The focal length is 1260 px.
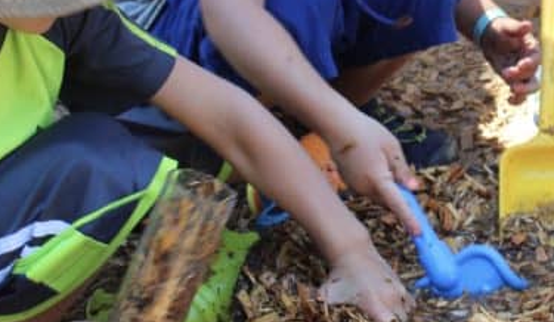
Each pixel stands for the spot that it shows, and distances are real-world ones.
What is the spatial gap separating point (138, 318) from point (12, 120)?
1.29 feet

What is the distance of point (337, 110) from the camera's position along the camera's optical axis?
1789 mm

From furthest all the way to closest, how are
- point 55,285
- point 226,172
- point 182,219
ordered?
point 226,172 → point 55,285 → point 182,219

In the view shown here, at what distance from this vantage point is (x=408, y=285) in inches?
70.5

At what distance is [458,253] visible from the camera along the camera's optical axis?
6.03 ft

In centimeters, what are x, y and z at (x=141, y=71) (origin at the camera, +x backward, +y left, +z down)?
(-175, 19, -12)

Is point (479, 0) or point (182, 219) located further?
point (479, 0)

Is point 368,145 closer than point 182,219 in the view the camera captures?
No

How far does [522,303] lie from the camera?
172cm

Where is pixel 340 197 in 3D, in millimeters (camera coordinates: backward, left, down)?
(-1938, -98, 56)

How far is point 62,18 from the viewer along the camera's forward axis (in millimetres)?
1690

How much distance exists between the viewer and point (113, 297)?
1907 mm

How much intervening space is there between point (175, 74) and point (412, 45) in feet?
1.96

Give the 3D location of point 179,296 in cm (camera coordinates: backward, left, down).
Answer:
(-139, 11, 15)

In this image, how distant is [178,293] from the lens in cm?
138

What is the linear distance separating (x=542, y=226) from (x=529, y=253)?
0.06 metres

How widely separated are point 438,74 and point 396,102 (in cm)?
14

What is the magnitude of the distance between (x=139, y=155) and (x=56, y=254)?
186 millimetres

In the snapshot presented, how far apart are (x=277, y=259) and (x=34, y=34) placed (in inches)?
18.5

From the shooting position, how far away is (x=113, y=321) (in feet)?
4.53

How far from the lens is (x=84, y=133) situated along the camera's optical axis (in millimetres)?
1667

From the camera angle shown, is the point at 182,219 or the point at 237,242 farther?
the point at 237,242

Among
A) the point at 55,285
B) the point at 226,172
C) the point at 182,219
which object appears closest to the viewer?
the point at 182,219
